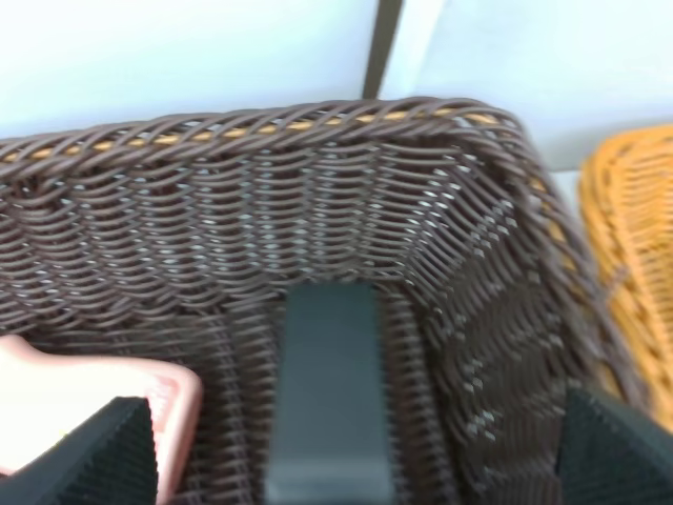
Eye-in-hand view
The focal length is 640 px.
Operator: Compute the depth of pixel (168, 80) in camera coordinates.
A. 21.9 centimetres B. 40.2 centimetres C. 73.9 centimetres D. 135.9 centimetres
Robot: B
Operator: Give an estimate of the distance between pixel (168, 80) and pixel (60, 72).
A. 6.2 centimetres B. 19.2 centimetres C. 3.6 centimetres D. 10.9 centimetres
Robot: A
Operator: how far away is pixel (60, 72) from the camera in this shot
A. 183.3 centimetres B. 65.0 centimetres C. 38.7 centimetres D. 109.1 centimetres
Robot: C
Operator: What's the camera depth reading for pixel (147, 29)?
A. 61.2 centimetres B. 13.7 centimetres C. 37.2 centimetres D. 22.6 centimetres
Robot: C
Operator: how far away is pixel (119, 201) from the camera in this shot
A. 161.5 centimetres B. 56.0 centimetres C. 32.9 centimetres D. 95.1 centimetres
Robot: C
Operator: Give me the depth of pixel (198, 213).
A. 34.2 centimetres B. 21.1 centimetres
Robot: A
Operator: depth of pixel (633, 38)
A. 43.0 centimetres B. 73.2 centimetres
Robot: A
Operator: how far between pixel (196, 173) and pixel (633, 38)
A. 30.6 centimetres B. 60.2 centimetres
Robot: A
